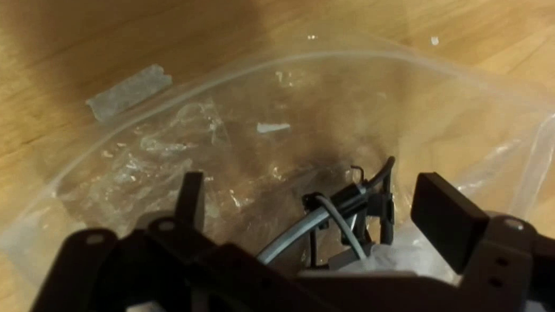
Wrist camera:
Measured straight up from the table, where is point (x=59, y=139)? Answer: 0.0 cm.
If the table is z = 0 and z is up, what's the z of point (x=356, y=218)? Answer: 2.5 cm.
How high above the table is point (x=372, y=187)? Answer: 1.9 cm.
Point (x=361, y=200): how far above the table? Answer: 2.5 cm.
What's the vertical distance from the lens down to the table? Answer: 20.0 cm.
